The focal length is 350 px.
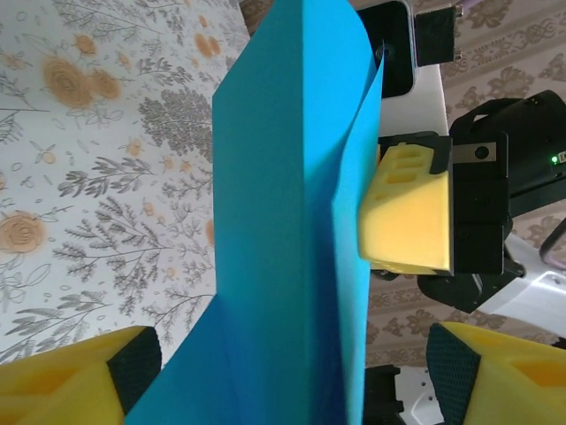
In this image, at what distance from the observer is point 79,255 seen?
0.268 m

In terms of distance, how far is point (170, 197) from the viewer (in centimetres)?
37.9

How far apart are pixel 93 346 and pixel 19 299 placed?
19.9cm

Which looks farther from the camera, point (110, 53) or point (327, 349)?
point (110, 53)

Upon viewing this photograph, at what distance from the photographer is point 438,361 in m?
0.090

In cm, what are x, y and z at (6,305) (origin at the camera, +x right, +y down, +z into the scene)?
(-17.8, 5.9, 21.7)

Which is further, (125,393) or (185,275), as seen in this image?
(185,275)

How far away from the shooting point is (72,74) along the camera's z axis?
308 mm

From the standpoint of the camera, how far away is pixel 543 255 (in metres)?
0.297

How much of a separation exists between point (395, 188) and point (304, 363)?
6.3 cm

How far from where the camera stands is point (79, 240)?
0.891 feet

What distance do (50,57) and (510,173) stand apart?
1.210 ft

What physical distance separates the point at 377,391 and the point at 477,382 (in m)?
0.438

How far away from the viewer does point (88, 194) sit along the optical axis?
0.953 feet

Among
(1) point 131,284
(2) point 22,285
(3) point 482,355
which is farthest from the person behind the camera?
(1) point 131,284

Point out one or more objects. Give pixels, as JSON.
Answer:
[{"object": "paper", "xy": [283, 220]}]

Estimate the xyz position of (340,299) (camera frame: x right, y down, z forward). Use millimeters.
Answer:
(14, 23, 90)

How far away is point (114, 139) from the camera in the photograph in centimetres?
33.0
